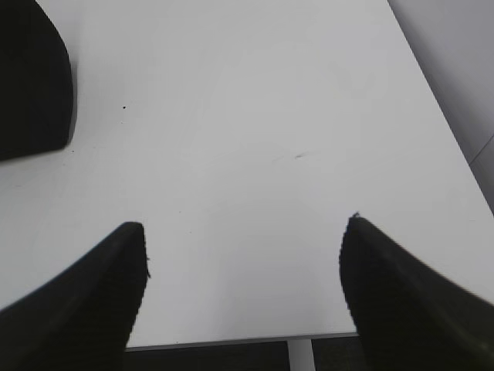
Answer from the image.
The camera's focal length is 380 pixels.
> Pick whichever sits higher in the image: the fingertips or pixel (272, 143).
Pixel (272, 143).
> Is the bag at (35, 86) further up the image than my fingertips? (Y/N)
Y.
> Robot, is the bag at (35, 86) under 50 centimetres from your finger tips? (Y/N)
Y.
